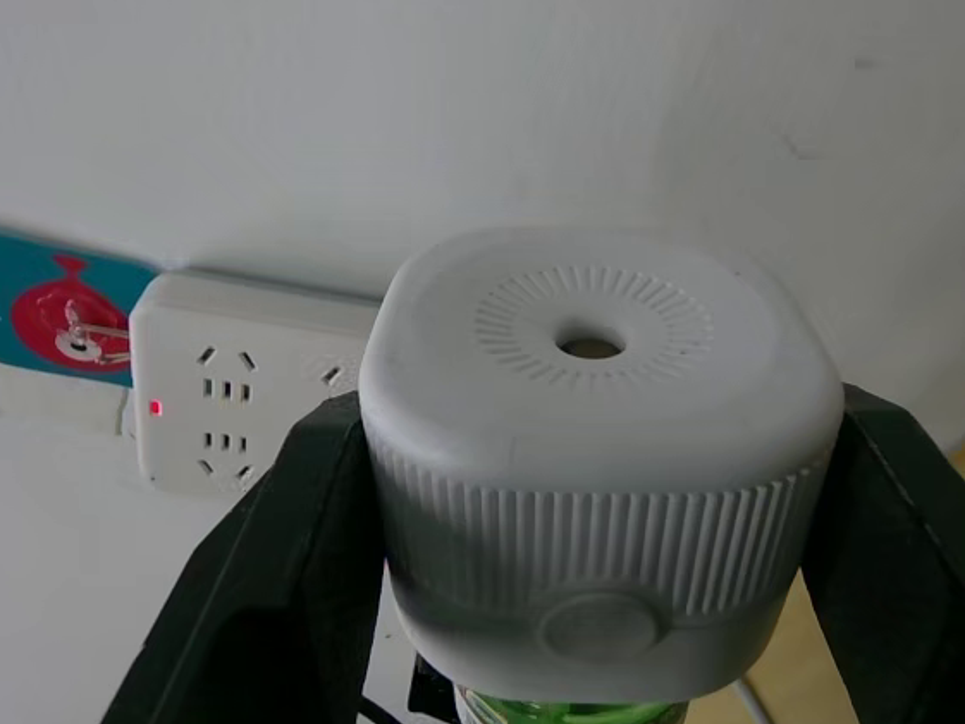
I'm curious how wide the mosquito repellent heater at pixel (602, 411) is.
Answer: Around 0.049 m across.
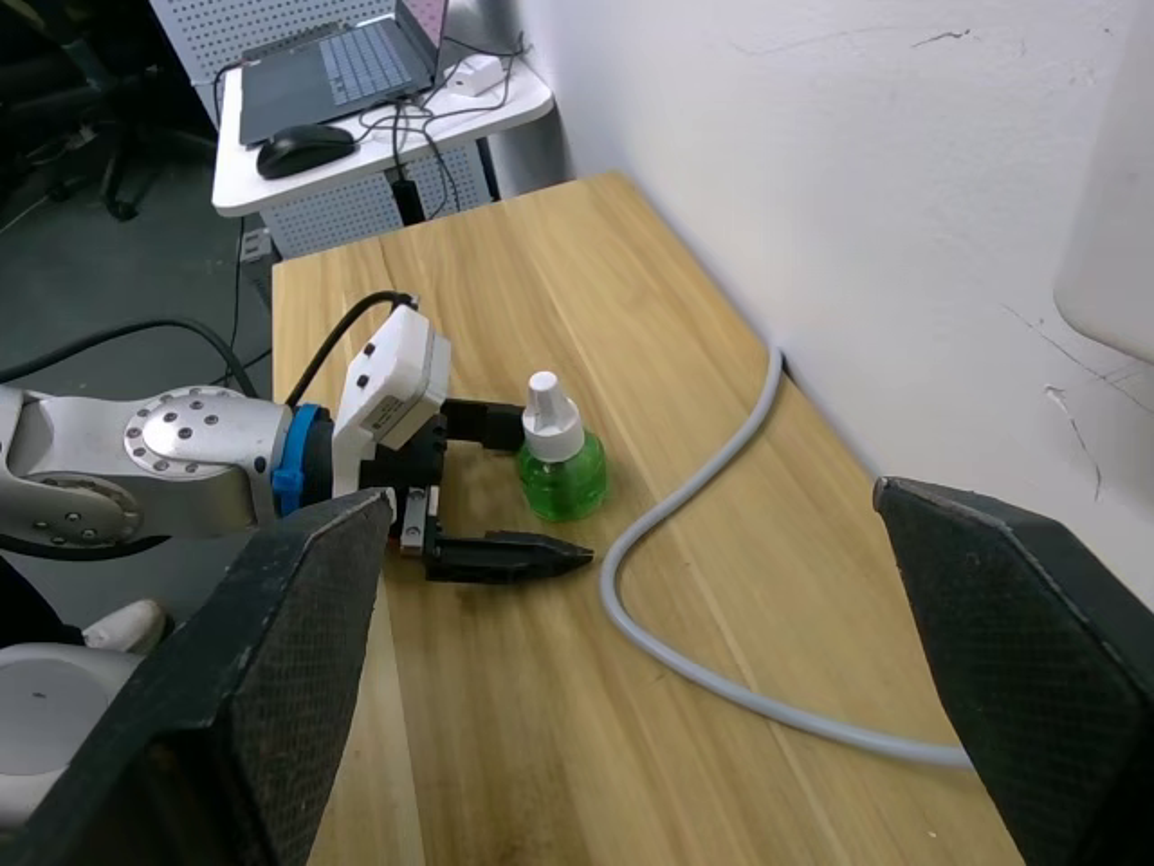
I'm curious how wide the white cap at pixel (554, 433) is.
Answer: Around 0.029 m across.
